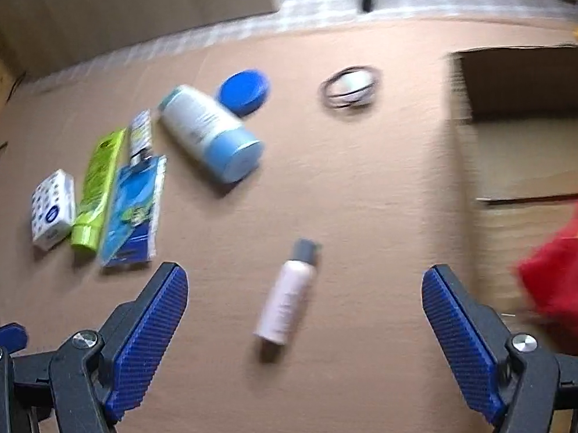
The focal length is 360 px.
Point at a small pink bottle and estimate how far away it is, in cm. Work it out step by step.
Location: (287, 292)
Endpoints: (274, 284), (306, 298)
Span in pixels = √((306 - 274)² + (298 - 284)²) = 35 px
Real span ≈ 2.2 cm
Depth = focal length × real span / span in pixels = 360 × 2.2 / 35 = 22.6 cm
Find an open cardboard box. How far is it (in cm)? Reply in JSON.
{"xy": [543, 85], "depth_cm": 22.5}
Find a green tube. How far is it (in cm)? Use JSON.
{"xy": [98, 186], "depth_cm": 31.8}
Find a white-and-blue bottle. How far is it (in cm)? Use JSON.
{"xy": [209, 131], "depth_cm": 29.1}
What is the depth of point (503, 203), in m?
0.217
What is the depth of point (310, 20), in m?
0.390
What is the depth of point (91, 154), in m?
0.369
